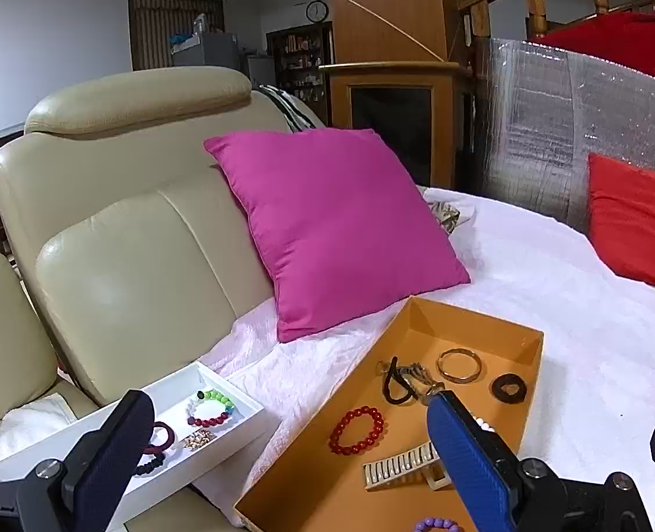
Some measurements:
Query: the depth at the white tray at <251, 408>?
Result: Its depth is about 38.2 centimeters.
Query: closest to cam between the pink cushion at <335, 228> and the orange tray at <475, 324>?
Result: The orange tray, it seems.
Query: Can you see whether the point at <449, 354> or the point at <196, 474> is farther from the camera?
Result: The point at <449, 354> is further away.
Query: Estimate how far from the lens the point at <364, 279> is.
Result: 53.2 centimeters, roughly.
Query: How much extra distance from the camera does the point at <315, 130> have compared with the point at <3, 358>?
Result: The point at <315, 130> sits 26.2 centimeters further back.
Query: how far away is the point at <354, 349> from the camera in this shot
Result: 48.8 centimeters or so.
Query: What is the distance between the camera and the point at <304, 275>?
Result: About 50.6 centimeters from the camera.
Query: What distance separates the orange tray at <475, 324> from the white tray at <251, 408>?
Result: Close to 30.9 centimeters.
